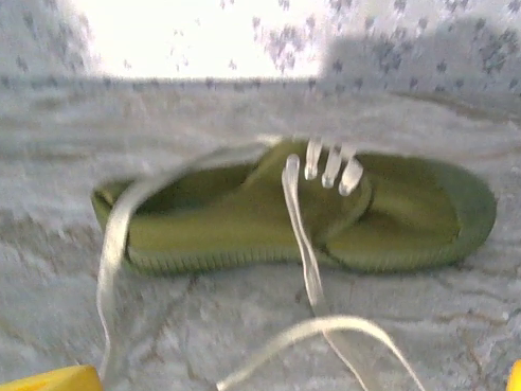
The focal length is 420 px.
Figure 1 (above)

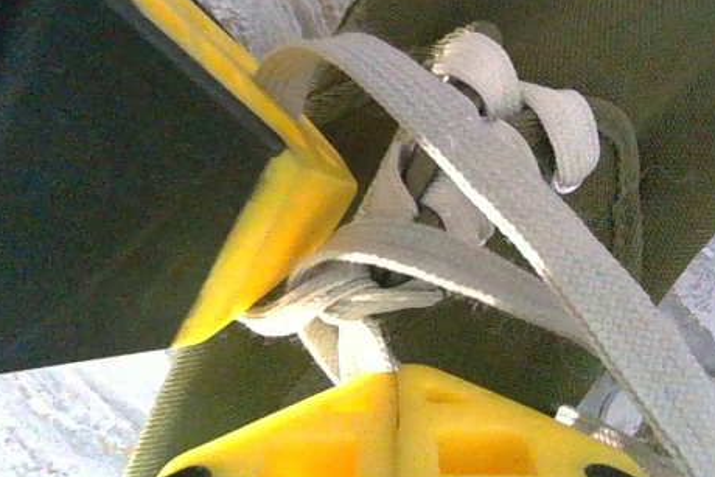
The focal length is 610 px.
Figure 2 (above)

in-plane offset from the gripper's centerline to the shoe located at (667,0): 5.8 cm to the right / 5.0 cm up
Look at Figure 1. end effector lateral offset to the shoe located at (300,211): 0.1 cm to the left
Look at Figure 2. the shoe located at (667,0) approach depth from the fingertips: 6.1 cm
